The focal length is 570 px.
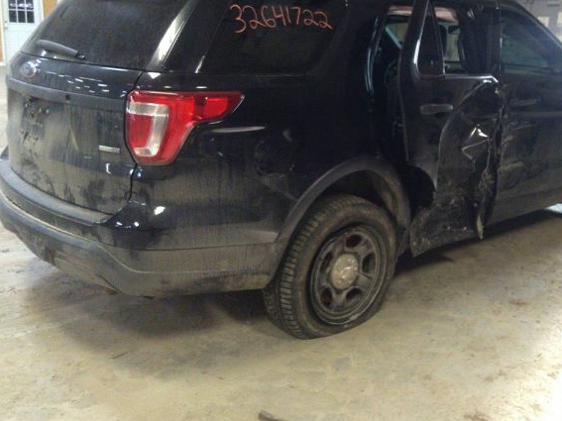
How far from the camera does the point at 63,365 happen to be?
2.55m

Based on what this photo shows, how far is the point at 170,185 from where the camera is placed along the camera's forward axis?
2.14 m

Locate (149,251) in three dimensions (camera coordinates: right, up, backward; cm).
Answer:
(-48, -15, -217)

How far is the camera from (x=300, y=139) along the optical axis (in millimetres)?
2338

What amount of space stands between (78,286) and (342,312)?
145 cm

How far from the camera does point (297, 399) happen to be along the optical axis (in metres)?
2.32

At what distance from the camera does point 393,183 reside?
2.76 metres

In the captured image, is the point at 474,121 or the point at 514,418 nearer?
the point at 514,418

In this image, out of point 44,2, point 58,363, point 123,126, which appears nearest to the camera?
point 123,126

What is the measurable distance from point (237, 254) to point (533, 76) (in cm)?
219

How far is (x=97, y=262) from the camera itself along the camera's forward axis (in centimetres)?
224

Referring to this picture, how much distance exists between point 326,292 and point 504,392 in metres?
0.88

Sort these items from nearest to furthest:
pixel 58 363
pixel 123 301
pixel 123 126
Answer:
pixel 123 126, pixel 58 363, pixel 123 301

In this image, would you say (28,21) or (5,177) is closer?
(5,177)

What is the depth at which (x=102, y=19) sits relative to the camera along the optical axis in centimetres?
243

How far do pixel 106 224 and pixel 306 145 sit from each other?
32.7 inches

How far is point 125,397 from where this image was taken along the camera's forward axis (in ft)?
7.67

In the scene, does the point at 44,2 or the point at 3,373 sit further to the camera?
the point at 44,2

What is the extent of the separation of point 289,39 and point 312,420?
151cm

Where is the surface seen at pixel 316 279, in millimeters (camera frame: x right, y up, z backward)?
(163, -309, -2591)

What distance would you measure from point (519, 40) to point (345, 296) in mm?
1943

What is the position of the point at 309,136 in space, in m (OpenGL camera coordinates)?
(0.12, 0.31, -2.36)

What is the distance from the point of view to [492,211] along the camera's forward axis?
3.27m
